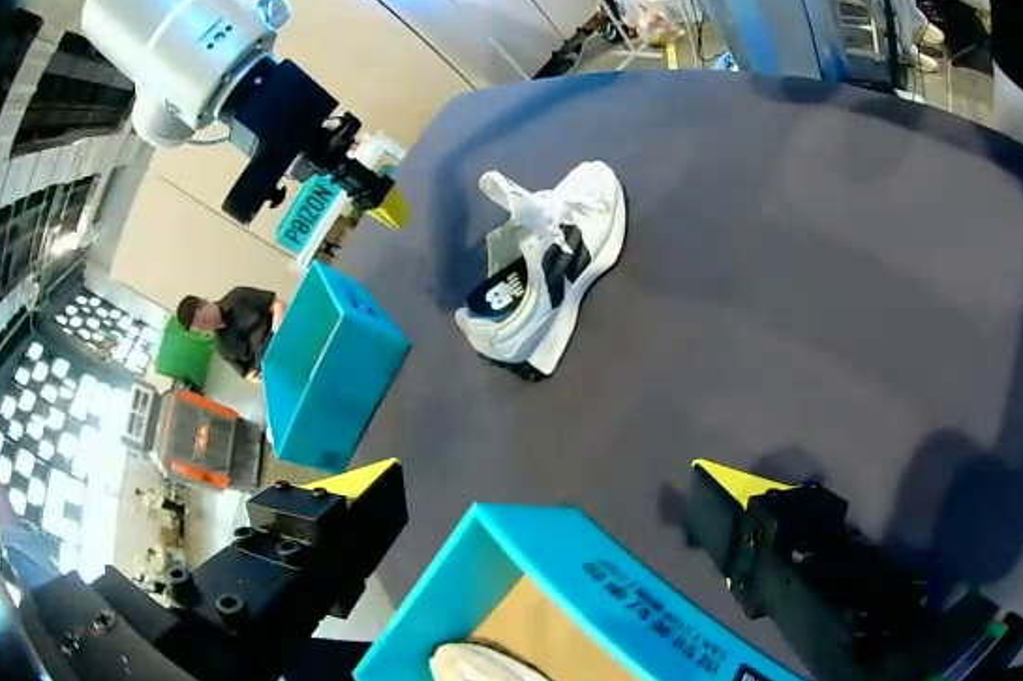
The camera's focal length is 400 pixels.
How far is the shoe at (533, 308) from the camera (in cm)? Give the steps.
Actual size ≈ 22.3 cm
Opposite edges: (521, 374), (557, 186)
Size in pixels = sqrt((557 - 521)^2 + (374 - 186)^2) = 191 px
Distance from the camera = focal length * actual size / size in pixels = 400 * 22.3 / 191 = 46.7 cm
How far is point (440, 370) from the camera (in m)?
0.583
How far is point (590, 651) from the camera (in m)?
0.285
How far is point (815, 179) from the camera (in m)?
0.355
